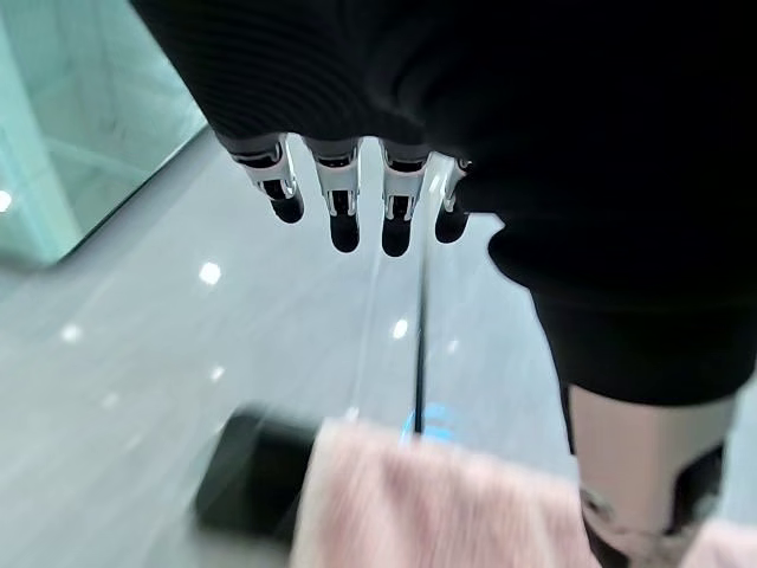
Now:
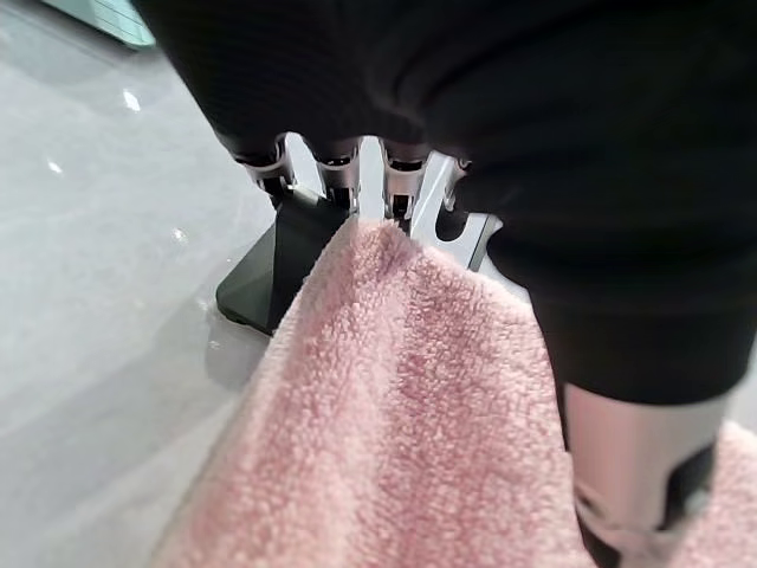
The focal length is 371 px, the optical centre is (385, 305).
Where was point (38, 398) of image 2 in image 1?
out of view
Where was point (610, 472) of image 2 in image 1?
on the gripper
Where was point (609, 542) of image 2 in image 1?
on the gripper
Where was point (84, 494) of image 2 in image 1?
out of view
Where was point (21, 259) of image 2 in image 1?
out of view
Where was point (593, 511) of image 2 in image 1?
on the gripper
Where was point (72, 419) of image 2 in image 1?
out of view
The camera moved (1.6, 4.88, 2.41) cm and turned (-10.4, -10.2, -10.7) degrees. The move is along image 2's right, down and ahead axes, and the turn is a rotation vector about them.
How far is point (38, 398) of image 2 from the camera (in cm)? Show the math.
Match in image 1: out of view, so can't triangulate
Depth by eye ≈ 16.6 cm
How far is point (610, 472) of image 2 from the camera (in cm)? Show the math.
Match in image 1: it moves with the camera, so can't triangulate
Depth by eye ≈ 6.9 cm
